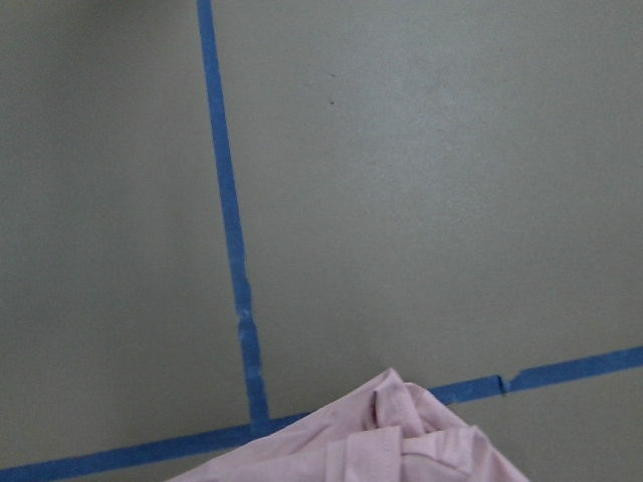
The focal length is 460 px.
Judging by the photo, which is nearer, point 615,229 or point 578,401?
point 578,401

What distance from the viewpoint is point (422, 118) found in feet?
0.965

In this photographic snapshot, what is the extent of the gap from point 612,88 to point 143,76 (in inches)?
12.07

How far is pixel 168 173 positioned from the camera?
29.0 centimetres

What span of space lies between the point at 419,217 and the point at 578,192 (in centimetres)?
9.5

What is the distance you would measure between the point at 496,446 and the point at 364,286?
0.105m

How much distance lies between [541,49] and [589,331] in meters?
0.184

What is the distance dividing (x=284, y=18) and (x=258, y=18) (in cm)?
1.8

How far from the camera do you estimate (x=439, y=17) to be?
12.54 inches

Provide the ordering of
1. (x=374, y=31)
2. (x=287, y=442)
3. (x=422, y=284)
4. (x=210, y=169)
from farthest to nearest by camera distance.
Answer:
(x=374, y=31)
(x=210, y=169)
(x=422, y=284)
(x=287, y=442)

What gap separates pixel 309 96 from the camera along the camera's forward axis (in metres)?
0.303

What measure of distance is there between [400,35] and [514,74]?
3.14 inches

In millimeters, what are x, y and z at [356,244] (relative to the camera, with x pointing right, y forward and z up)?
(19, 270, -3)

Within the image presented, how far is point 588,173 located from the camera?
277 millimetres

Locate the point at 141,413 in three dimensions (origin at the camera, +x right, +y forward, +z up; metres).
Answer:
(-0.096, 0.246, -0.092)

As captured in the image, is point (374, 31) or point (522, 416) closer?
point (522, 416)

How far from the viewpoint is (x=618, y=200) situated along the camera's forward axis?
0.271m

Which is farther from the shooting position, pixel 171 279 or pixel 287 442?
pixel 171 279

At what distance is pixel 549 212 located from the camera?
27.1 centimetres

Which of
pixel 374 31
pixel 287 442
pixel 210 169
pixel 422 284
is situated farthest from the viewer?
pixel 374 31

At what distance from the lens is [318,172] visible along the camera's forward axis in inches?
11.25

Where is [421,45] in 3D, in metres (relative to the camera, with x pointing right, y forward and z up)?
(0.066, 0.312, 0.130)

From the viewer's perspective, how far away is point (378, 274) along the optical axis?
10.40 inches
